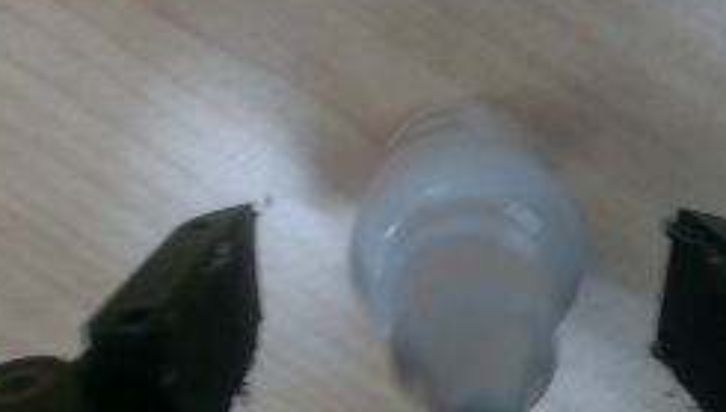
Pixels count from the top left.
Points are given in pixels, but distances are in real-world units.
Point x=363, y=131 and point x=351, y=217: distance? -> roughly 2 cm
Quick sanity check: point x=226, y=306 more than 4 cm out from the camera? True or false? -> true
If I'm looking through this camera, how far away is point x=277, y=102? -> roughly 13 cm
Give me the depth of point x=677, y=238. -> roughly 9 cm
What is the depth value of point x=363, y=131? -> roughly 13 cm
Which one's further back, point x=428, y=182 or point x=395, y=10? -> point x=395, y=10
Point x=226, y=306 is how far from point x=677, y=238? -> roughly 6 cm
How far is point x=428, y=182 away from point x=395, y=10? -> roughly 5 cm
